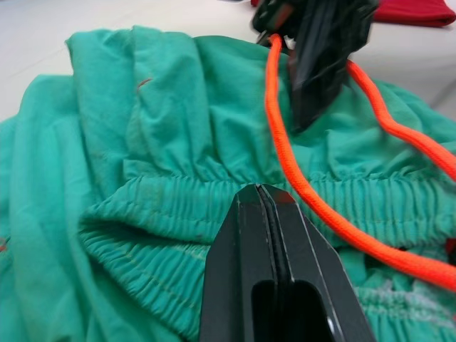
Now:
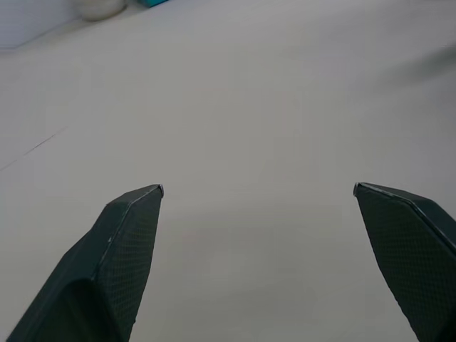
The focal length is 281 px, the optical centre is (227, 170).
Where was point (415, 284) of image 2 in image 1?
on the gripper
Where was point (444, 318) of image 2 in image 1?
on the gripper
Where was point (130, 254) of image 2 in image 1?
on the gripper
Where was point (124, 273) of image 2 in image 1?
on the gripper
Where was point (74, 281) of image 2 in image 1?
on the gripper
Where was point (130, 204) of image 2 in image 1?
on the gripper
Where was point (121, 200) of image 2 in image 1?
on the gripper
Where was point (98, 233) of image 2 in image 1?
on the gripper
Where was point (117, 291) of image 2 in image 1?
on the gripper
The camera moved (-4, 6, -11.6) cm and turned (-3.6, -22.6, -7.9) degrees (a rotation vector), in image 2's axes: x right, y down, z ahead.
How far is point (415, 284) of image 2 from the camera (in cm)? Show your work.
Same point in image 1: it moves with the camera, so can't triangulate
Depth by eye ≈ 6.9 cm
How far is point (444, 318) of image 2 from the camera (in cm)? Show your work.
Same point in image 1: it moves with the camera, so can't triangulate
Depth by eye ≈ 6.0 cm
